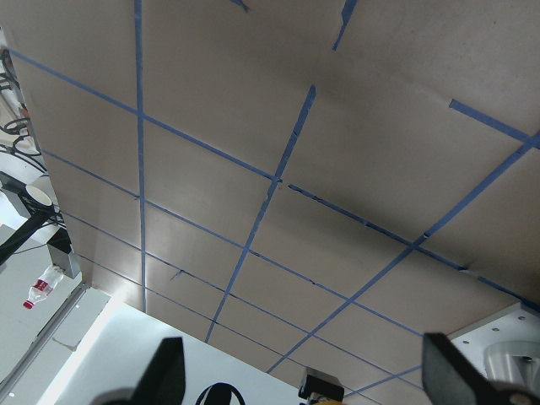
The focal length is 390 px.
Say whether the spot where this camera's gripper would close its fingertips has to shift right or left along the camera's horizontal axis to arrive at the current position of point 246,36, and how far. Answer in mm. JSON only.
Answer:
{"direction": "left", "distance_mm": 43}

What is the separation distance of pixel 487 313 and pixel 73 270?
1.247 meters

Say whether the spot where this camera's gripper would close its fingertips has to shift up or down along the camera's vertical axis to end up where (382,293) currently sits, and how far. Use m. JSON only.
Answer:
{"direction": "down", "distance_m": 0.116}

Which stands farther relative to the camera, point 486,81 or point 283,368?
point 283,368

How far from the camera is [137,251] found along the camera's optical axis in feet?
3.315

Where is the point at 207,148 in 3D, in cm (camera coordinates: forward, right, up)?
(62.0, -10.8, 8.3)

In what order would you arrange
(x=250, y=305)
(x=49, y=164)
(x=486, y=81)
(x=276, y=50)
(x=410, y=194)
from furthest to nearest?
(x=250, y=305)
(x=49, y=164)
(x=410, y=194)
(x=276, y=50)
(x=486, y=81)

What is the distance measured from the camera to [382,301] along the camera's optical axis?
0.761m

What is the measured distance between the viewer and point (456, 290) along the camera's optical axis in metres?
0.653

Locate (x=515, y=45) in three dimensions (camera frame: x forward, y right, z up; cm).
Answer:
(35.9, 22.3, 14.3)

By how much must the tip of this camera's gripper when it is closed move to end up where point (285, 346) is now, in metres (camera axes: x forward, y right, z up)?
(0.962, 0.020, -0.361)

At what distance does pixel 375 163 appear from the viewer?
1.699 feet

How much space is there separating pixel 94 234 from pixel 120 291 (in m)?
0.342

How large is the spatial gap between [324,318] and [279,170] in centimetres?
45.6

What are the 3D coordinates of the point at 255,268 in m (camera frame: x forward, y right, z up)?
(0.848, -0.043, -0.149)

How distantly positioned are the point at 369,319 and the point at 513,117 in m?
0.542

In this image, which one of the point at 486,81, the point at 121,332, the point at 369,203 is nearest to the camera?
the point at 486,81

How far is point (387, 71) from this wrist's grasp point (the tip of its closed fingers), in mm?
347

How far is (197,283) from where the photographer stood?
1023 mm

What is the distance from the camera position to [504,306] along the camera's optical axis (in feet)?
2.087

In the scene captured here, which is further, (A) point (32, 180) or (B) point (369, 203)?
(A) point (32, 180)

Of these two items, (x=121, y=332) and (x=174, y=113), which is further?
(x=121, y=332)

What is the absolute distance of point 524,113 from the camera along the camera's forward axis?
0.401 m

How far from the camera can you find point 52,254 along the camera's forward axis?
1300 mm

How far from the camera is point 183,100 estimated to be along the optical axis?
1.845 feet

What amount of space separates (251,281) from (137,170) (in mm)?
359

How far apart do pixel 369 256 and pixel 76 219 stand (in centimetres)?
75.7
